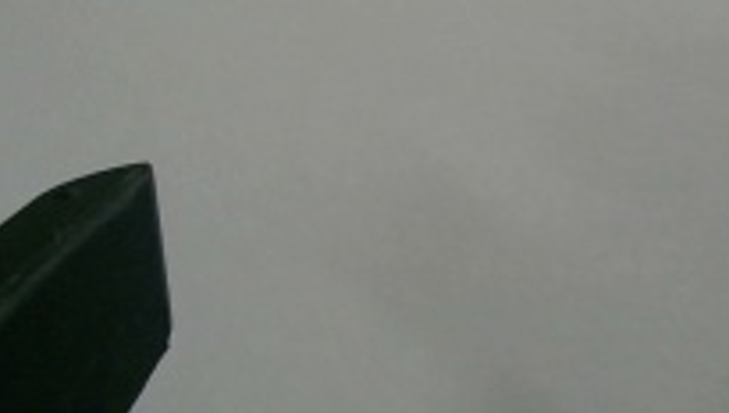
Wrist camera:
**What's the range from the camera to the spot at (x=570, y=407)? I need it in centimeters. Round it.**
18 centimeters

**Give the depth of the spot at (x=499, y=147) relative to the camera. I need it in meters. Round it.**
0.22 meters

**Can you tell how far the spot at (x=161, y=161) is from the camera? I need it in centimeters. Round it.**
26 centimeters

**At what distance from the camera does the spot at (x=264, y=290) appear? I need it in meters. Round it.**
0.22 meters

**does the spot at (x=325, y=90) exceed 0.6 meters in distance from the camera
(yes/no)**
no

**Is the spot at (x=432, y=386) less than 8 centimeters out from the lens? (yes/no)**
no

